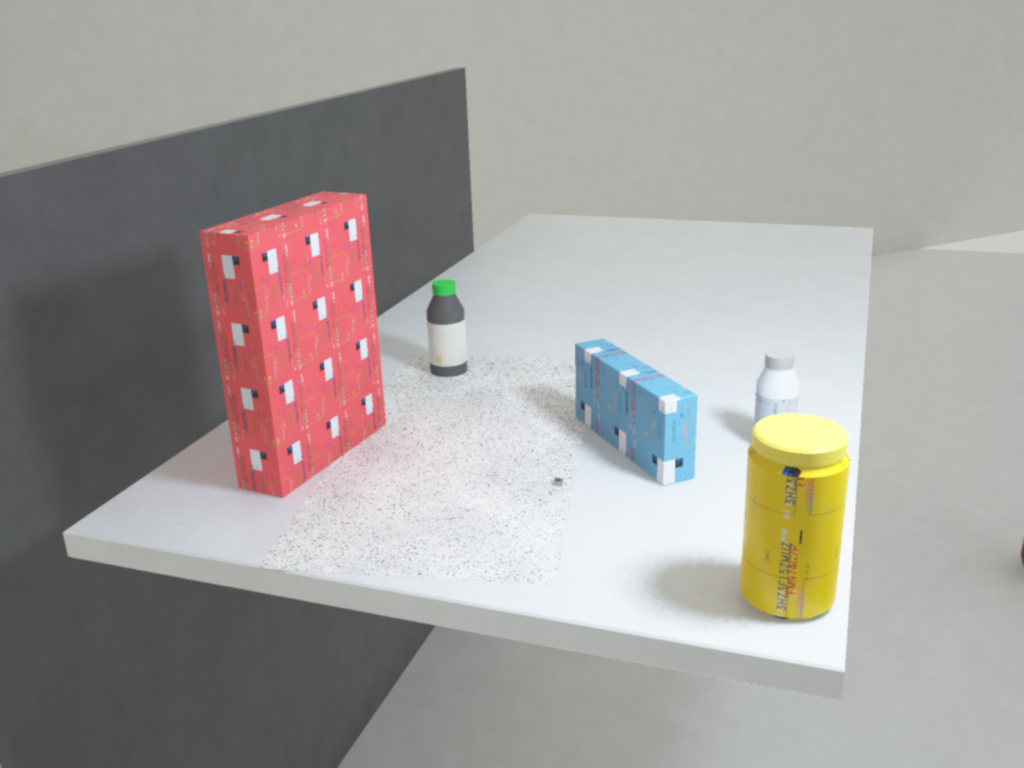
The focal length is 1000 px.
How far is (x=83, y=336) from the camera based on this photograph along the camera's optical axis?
114.8 centimetres

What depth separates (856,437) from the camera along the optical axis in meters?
1.089

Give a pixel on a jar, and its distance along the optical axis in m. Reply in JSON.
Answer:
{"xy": [794, 515], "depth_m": 0.746}

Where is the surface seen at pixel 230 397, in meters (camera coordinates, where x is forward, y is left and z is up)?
(0.983, 0.277, -0.013)

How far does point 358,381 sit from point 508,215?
3128 millimetres

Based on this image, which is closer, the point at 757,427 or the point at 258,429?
the point at 757,427

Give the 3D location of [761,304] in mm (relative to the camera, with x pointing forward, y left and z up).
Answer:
(1535, -384, 122)

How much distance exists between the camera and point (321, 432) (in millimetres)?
1046

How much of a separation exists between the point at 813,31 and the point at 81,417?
4.119 metres

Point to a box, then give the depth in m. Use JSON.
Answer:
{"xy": [637, 410], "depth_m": 1.019}

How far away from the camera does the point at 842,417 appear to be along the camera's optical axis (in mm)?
1139

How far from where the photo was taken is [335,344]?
41.22 inches

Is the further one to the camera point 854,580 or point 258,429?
point 854,580

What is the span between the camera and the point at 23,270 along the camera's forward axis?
1057mm

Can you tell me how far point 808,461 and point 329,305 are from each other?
1.710 ft

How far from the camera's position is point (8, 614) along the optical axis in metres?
1.082

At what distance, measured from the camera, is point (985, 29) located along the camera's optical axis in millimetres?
4872

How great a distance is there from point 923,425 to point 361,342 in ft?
8.410

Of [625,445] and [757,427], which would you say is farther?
[625,445]
